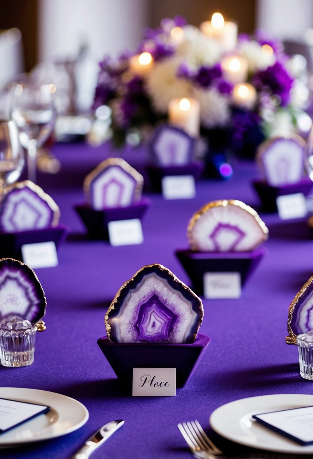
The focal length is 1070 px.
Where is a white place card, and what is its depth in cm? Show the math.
Location: (154, 382)
Edges: (132, 382), (176, 381)
Span in pixels = √((176 − 132)² + (382 − 381)²) = 44 px
True span ≈ 3.9 cm
Distance = focal length × true span ÷ span in pixels = 1070 × 3.9 ÷ 44 = 94.8 cm
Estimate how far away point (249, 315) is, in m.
1.187
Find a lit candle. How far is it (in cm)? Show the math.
Location: (185, 114)
Edges: (175, 99), (198, 135)
Span in pixels = √((198 − 175)² + (135 − 99)²) = 43 px
True span ≈ 7.7 cm
Distance = focal length × true span ÷ span in pixels = 1070 × 7.7 ÷ 43 = 191.6 cm
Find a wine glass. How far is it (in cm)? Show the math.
Location: (32, 117)
Edges: (32, 83), (33, 182)
Span in pixels = √((33 − 32)² + (182 − 83)²) = 99 px
True span ≈ 15.7 cm
Distance = focal length × true span ÷ span in pixels = 1070 × 15.7 ÷ 99 = 169.7 cm
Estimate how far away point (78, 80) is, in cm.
267.3
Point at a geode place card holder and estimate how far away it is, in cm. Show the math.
Location: (153, 325)
Edges: (130, 388), (162, 265)
Span in pixels = √((162 − 130)² + (388 − 265)²) = 127 px
True span ≈ 11.5 cm
Distance = focal length × true span ÷ span in pixels = 1070 × 11.5 ÷ 127 = 96.9 cm
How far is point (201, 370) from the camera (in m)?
1.020
